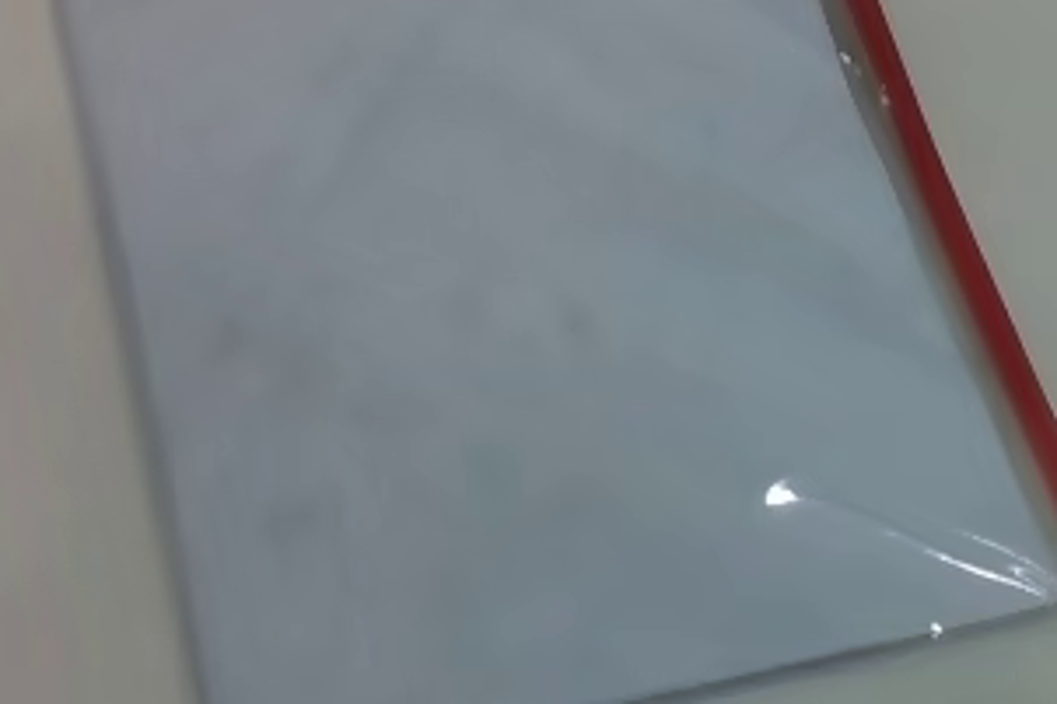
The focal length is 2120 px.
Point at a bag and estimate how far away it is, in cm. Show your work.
Pixel: (533, 299)
Opposite edges: (132, 349), (942, 171)
Size in pixels = √((942 − 132)² + (349 − 171)²) = 829 px
True size ≈ 23.2 cm
Distance = focal length × true size / size in pixels = 2120 × 23.2 / 829 = 59.3 cm
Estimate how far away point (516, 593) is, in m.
0.538
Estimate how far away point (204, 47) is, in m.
0.624
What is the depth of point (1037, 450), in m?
0.578
